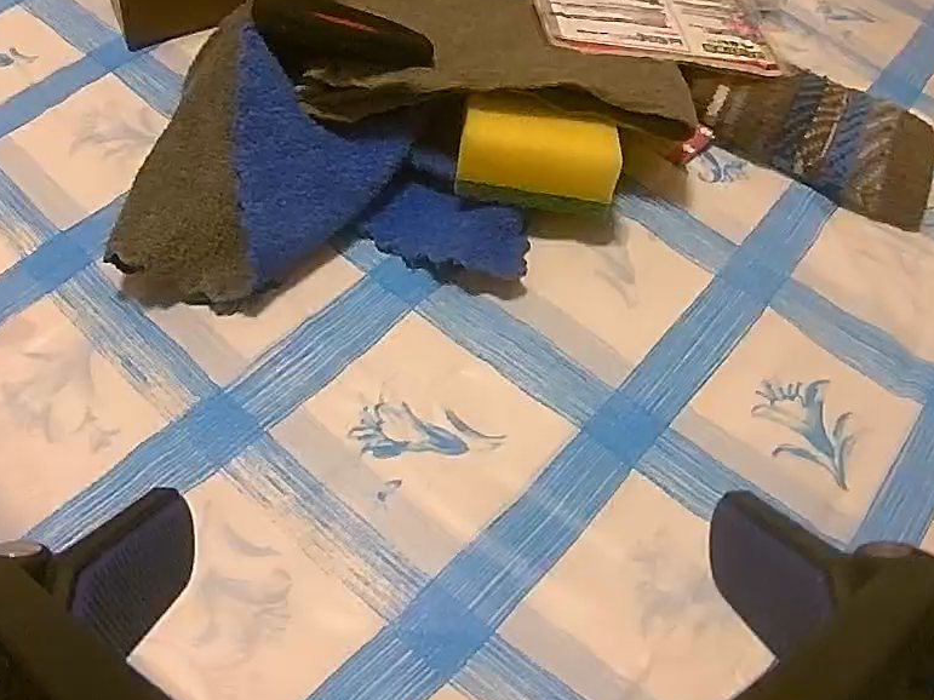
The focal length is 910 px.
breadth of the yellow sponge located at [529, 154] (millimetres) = 47
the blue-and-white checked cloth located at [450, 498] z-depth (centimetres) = 32.9
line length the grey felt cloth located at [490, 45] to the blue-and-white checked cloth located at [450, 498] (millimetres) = 222
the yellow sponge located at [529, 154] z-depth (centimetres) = 38.8
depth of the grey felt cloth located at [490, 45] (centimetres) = 43.2
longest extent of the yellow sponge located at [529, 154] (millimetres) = 72
